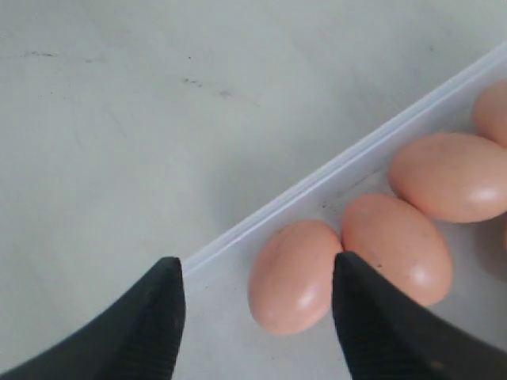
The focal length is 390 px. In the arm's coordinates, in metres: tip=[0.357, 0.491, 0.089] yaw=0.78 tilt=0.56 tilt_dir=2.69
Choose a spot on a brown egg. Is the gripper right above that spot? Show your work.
Brown egg: pixel (292, 277)
Where the gripper would land: (279, 269)
Offset right in the picture ≈ 0.006 m
Offset up in the picture ≈ -0.003 m
Picture right, in the arm's axes = (cos(yaw), sin(yaw)) = (cos(0.78), sin(0.78)) = (0.711, 0.703)
Picture up, in the arm's axes = (-sin(yaw), cos(yaw)) = (-0.703, 0.711)
Move = offset right × picture right + offset up × picture up = 0.006 × (0.711, 0.703) + (-0.003) × (-0.703, 0.711) = (0.006, 0.002) m
Goal = tip + move = (0.357, 0.491) + (0.006, 0.002) = (0.363, 0.493) m
Length of the move = √(0.006² + 0.002²) = 0.006 m
Lined up (within 0.02 m)? 0.006 < 0.02, so yes
